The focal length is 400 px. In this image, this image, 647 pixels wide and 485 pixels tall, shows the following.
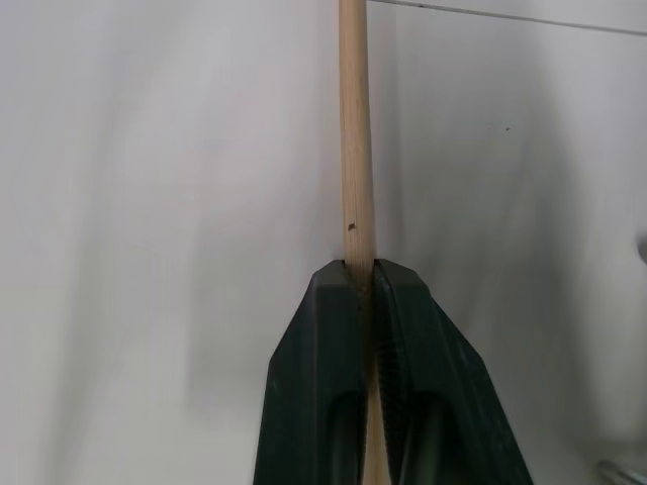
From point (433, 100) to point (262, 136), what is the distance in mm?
53

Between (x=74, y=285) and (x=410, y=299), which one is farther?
(x=74, y=285)

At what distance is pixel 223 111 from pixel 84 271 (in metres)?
0.058

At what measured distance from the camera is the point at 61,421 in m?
0.095

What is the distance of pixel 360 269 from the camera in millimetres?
91

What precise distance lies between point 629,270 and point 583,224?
0.017 m

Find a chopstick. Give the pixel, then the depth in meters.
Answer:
(354, 132), 0.098 meters

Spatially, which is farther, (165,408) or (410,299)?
(165,408)

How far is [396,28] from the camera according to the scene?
12.7 centimetres

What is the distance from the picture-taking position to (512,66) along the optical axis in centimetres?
12.8

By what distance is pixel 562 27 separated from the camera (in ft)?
0.432

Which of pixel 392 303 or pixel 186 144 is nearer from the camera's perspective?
pixel 392 303

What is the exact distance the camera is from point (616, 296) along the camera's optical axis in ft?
0.359

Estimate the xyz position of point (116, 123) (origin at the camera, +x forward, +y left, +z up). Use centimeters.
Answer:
(11.5, 5.9, 3.5)

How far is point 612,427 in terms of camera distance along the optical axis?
100 millimetres

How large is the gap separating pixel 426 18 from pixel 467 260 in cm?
8.2

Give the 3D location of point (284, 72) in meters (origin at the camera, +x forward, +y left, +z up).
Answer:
(0.120, 0.011, 0.052)

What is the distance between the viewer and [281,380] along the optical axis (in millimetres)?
63
